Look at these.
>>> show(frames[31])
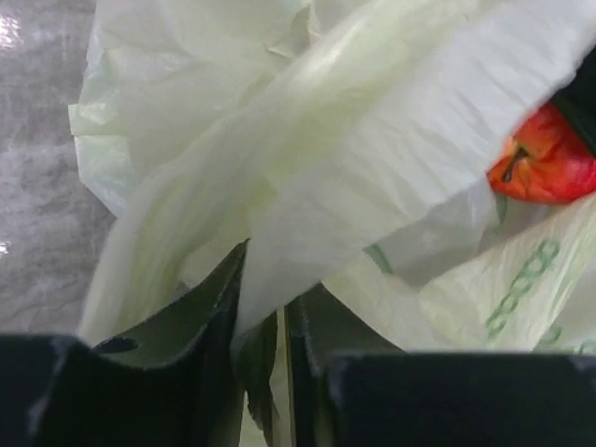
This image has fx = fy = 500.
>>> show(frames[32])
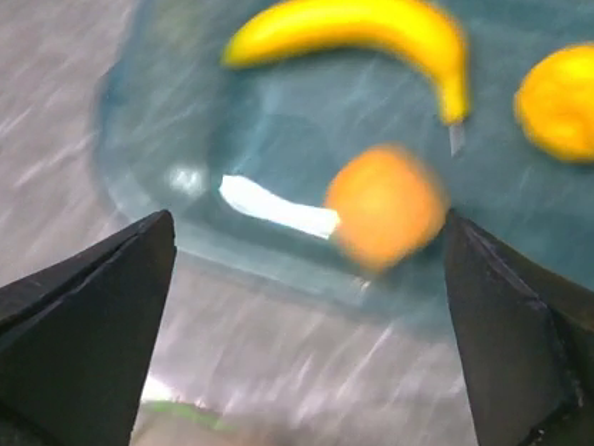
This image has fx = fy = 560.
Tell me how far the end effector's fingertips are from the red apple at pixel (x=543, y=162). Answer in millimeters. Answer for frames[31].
154
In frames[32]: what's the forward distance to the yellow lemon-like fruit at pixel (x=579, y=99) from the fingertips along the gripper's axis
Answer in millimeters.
130
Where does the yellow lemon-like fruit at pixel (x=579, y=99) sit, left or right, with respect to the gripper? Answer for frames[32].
right
